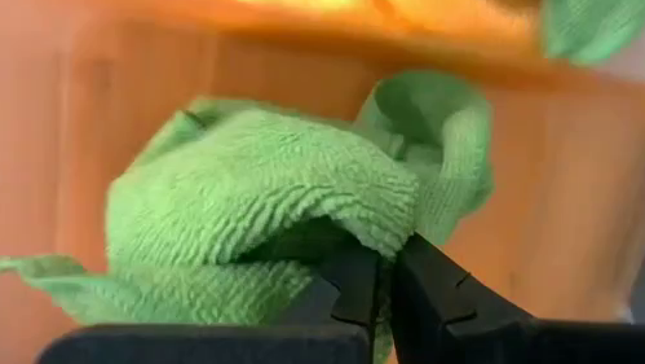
Query: What depth does the camera see the surface at (140,75) at? A rough figure will do. Reply in plain English.
Result: 20 cm, roughly.
Query: Please tell me the depth of the surface at (203,89) as seen from the camera. A rough figure will do. Reply in plain English.
Result: It's about 20 cm away.
Query: camera to the surface at (119,174) distance pls
A rough figure will do. Reply in plain English.
Result: 21 cm, roughly.
Query: Distance of the surface at (574,119) from the lens? A rough figure will do. Reply in plain English.
Result: 22 cm.
Query: How far away does the surface at (107,69) sit from the point where this was shot? A rough figure will do. Reply in plain English.
Result: The surface at (107,69) sits about 20 cm away.
Query: What is the distance between the camera and the surface at (10,246)? A rough figure will do. Reply in plain English.
Result: 22 cm from the camera.
Query: For the log: distance between the surface at (119,174) and the surface at (107,69)? A rough figure will do. Reply in plain English.
Result: That's roughly 5 cm.
Query: Say the depth of the surface at (25,160). A rough figure will do. Reply in plain English.
Result: 21 cm from the camera.
